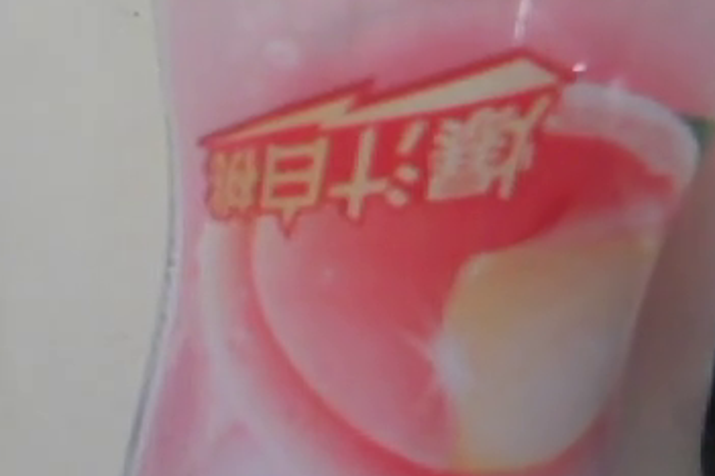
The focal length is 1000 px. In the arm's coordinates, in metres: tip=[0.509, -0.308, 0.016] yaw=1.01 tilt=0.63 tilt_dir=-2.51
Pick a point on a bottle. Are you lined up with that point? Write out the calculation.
Bottle: pixel (498, 55)
Spot straight below the gripper: (352, 390)
Error right in the image ~ 0.026 m
Error up in the image ~ 0.042 m
Image right, in the arm's axes = (cos(yaw), sin(yaw)) = (cos(1.01), sin(1.01)) = (0.532, 0.847)
Image up, in the arm's axes = (-sin(yaw), cos(yaw)) = (-0.847, 0.532)
Move = error right * image right + error up * image up = 0.026 * (0.532, 0.847) + 0.042 * (-0.847, 0.532) = (-0.022, 0.044) m
Target = tip + move = (0.509, -0.308) + (-0.022, 0.044) = (0.487, -0.264) m
Distance to move = sqrt((-0.022)**2 + 0.044**2) = 0.049 m
Lined up (within 0.02 m)? 0.049 >= 0.02, so no
